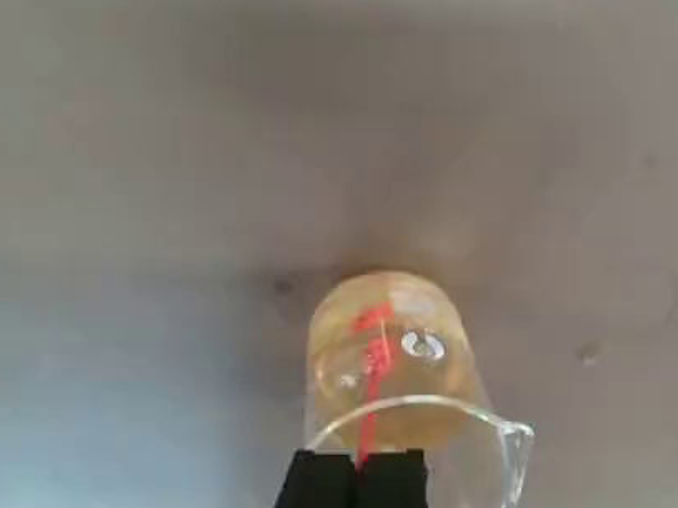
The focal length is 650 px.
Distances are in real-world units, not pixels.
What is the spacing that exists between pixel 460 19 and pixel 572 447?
0.225 meters

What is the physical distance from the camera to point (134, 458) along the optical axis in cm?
32.8

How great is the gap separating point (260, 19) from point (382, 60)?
4.6 centimetres

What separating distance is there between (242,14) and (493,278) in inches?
5.83

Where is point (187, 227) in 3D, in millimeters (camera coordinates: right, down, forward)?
(-61, -11, 271)

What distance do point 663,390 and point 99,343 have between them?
0.274 meters

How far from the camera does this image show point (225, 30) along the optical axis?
0.237m

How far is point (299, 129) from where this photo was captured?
25.3cm

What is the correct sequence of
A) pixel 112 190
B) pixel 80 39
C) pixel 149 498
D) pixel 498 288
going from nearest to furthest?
pixel 80 39 < pixel 112 190 < pixel 498 288 < pixel 149 498

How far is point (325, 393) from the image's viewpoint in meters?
0.228

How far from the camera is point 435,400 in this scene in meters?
0.197

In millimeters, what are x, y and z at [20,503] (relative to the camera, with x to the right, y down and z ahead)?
(-163, 129, 340)

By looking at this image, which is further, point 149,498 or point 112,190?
point 149,498

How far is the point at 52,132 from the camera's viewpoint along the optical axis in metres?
0.254

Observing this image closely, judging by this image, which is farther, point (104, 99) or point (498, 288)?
point (498, 288)

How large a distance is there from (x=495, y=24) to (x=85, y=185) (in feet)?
0.553

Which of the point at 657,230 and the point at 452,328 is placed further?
the point at 657,230

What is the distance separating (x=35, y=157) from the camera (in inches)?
10.16

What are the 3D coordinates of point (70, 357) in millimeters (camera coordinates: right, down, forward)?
(-120, 47, 300)

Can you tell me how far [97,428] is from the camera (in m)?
0.318

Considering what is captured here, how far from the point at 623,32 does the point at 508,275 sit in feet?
0.355

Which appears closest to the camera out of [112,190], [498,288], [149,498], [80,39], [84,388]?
[80,39]

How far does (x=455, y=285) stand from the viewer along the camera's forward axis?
284mm
